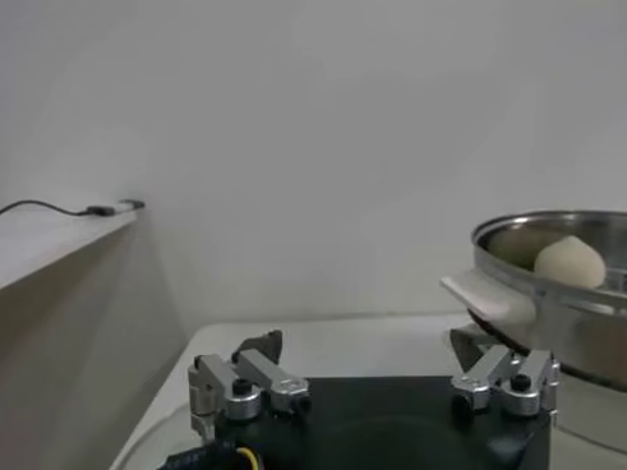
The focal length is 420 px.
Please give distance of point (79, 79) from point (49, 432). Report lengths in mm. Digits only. 661
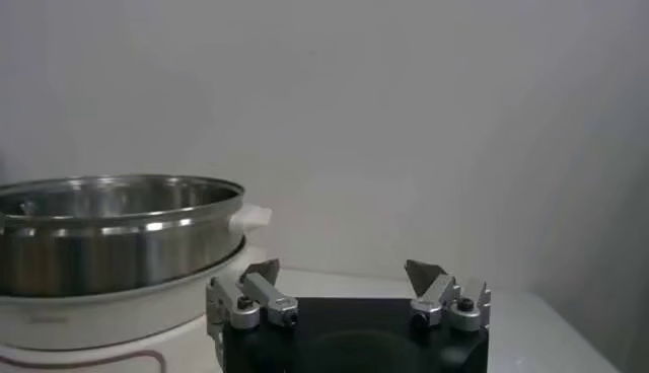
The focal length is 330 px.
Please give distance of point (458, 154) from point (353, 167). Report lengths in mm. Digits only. 208
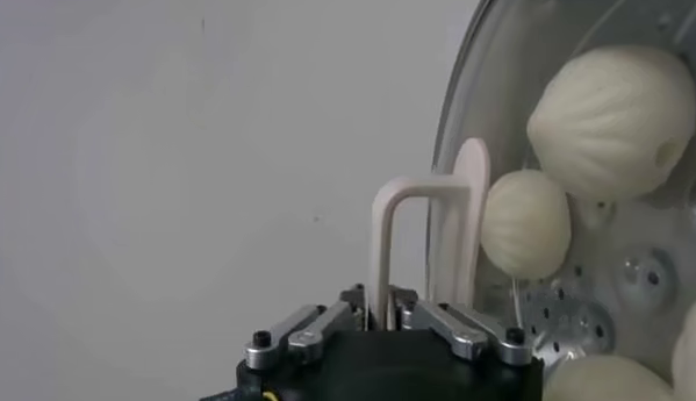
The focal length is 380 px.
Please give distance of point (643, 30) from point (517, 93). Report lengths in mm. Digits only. 76
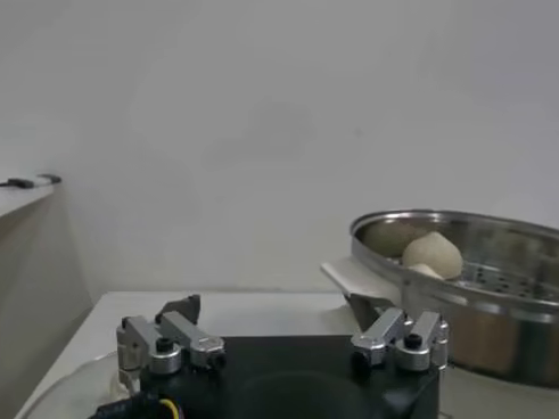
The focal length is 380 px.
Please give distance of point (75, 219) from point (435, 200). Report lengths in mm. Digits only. 692
